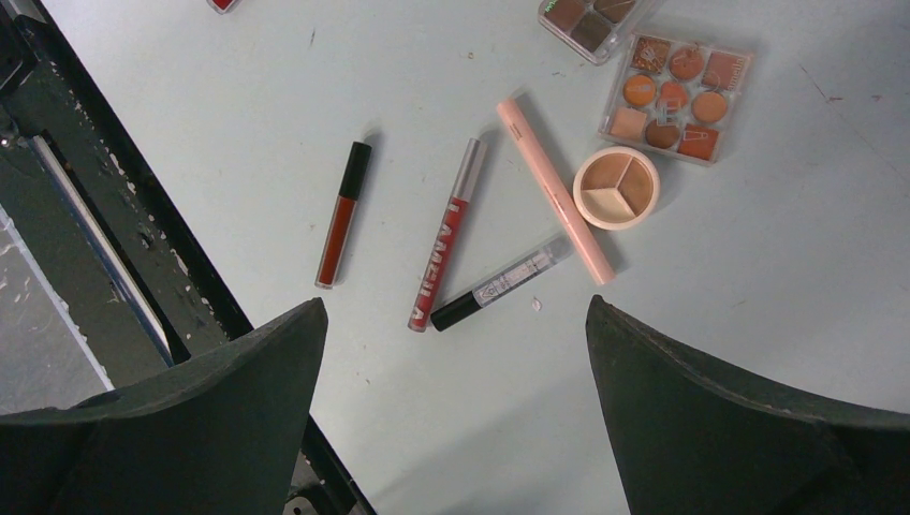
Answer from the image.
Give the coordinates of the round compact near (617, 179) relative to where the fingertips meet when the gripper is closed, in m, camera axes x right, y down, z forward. 0.096, -0.063, 0.125
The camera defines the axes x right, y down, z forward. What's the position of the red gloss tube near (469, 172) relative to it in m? 0.007, -0.055, 0.299
